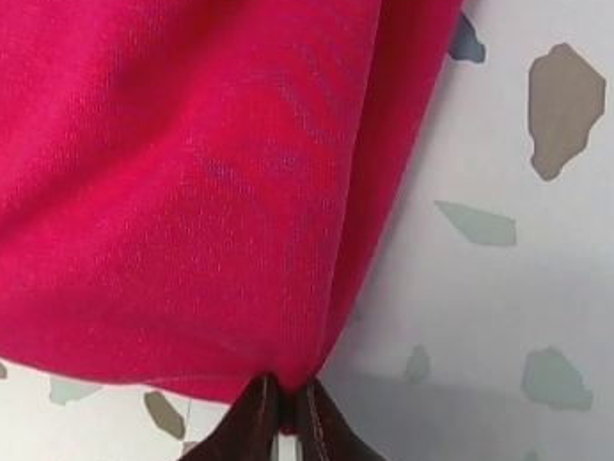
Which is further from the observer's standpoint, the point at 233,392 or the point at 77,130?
the point at 233,392

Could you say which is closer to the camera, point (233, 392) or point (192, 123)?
point (192, 123)

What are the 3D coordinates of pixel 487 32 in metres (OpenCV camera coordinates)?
(0.029, -0.031, 0.116)

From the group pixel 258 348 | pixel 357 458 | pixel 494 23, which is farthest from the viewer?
pixel 258 348

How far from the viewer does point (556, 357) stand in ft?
0.422

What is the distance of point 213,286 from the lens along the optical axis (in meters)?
0.133

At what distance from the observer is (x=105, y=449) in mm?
174

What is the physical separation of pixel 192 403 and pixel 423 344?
5.8 cm

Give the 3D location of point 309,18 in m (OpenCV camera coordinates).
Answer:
(0.000, -0.033, 0.116)

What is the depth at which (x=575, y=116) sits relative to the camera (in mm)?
115

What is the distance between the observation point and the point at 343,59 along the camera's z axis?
0.116m

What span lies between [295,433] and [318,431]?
0.038 m

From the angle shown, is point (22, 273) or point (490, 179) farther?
point (22, 273)

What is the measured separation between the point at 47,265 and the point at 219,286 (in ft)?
0.120

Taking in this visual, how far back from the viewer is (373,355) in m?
0.141

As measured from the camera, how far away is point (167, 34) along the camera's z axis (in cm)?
12.2

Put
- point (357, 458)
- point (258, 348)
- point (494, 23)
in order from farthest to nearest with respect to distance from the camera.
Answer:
point (258, 348)
point (494, 23)
point (357, 458)

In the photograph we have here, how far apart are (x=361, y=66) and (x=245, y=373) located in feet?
0.215

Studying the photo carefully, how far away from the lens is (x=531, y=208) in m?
0.122

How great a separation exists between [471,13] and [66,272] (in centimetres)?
8.8

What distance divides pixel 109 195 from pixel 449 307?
68mm

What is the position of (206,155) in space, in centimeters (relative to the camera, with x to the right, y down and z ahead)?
(-1.8, -1.3, 12.5)

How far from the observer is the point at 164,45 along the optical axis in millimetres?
123
